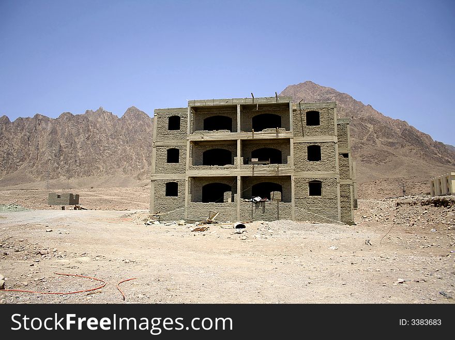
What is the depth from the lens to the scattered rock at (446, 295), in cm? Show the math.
Edges: (438, 293), (453, 297)
Actual size parallel to the image plane: about 30.3 cm
Size in pixels = sqrt((453 - 438)^2 + (297 - 293)^2) = 16 px
Focal length: about 330 px
Depth = focal length * actual size / size in pixels = 330 * 30.3 / 16 = 624.9 cm
